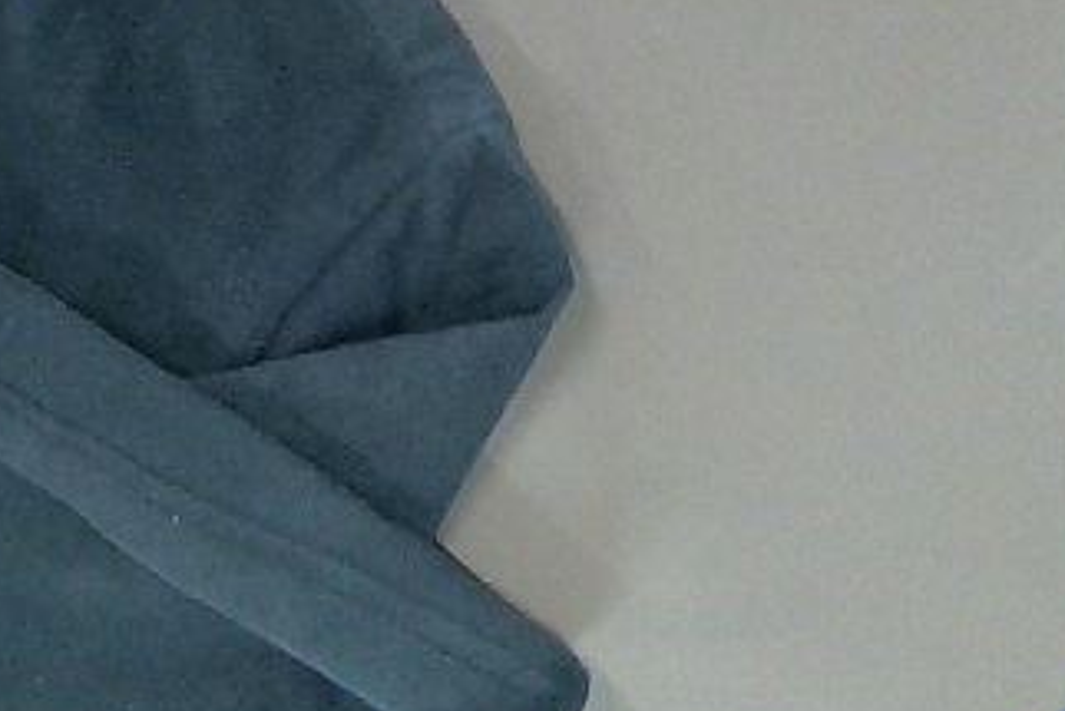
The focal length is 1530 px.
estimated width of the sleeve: 1.9 inches.
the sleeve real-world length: 2.8 inches.
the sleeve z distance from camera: 12.4 inches.
